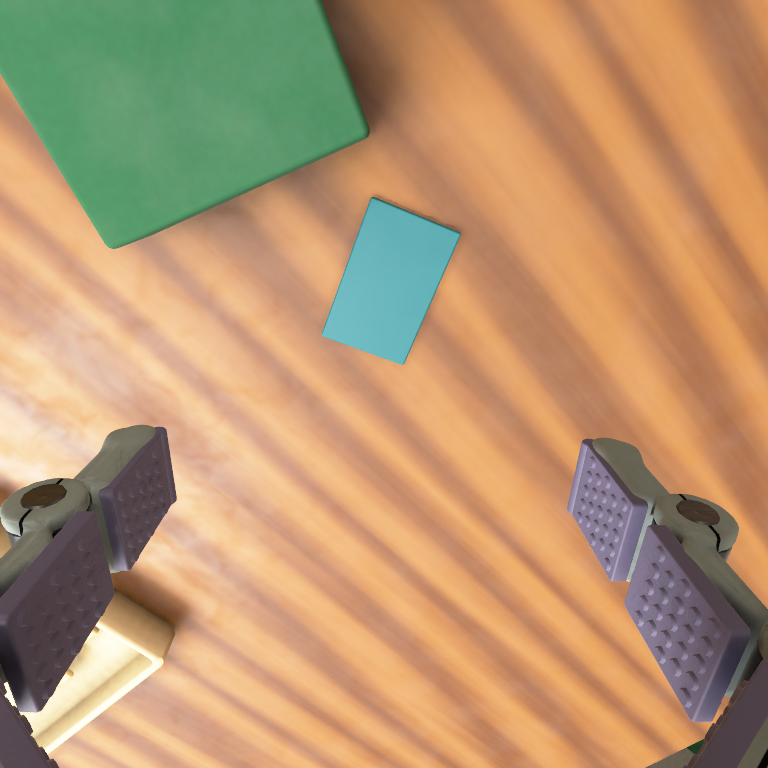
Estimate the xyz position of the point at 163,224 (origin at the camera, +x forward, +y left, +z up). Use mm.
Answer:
(268, 114, 82)

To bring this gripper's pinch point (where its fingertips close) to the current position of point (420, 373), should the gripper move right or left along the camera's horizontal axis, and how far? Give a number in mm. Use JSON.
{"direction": "right", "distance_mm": 28}

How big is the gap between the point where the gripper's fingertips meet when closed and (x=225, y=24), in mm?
216

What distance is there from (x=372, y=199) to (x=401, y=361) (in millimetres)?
107

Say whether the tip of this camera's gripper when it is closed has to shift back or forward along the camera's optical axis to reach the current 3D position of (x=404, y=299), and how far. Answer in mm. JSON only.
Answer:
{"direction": "forward", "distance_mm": 199}

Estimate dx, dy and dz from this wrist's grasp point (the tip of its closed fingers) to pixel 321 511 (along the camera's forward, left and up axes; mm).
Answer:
(272, 47, -79)

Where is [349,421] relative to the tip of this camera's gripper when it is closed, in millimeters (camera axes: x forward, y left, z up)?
(239, 23, -5)

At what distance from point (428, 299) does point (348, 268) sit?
5.5cm

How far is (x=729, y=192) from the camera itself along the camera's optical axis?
1.039 ft

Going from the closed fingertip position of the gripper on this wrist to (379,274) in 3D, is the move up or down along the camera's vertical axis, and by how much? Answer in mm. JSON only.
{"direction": "up", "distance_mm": 92}

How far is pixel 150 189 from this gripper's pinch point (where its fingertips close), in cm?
20.5

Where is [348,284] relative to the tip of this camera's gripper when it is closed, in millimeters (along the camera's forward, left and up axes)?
(195, 20, 86)

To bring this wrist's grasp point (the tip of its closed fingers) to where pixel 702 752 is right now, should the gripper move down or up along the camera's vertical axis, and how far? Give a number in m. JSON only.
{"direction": "down", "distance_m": 0.023}

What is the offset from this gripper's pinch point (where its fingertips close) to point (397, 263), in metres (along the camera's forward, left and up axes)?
(0.190, -0.011, 0.098)

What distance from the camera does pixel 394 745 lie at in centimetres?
53.2

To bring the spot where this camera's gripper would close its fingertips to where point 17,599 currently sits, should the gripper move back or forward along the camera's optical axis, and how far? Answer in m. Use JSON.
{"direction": "back", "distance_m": 0.058}

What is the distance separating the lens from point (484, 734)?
0.53m

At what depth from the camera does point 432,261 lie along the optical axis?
1.076 ft

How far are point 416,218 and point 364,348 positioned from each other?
0.09 meters

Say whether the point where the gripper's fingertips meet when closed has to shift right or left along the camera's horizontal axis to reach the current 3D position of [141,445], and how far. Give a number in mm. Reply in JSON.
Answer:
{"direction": "left", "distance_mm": 55}
